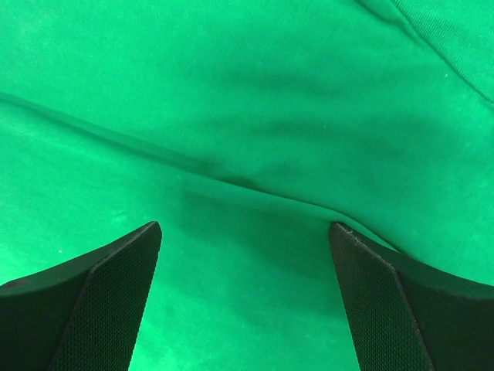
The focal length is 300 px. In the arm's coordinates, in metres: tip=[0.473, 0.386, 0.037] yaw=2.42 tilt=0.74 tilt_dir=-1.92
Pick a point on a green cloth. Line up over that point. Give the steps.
Green cloth: at (244, 124)
Spot straight below the gripper: (252, 220)
Offset right in the image ≈ -0.004 m
Offset up in the image ≈ 0.050 m
Image right, in the arm's axes = (cos(yaw), sin(yaw)) = (cos(2.42), sin(2.42)) = (-0.751, 0.661)
Image up, in the arm's axes = (-sin(yaw), cos(yaw)) = (-0.661, -0.751)
Move = offset right * image right + offset up * image up = -0.004 * (-0.751, 0.661) + 0.050 * (-0.661, -0.751) = (-0.030, -0.040) m
Target = tip + move = (0.473, 0.386) + (-0.030, -0.040) = (0.443, 0.346) m
Distance to move = sqrt((-0.030)^2 + (-0.040)^2) = 0.050 m
Lined up already (within 0.02 m)? 0.050 >= 0.02, so no
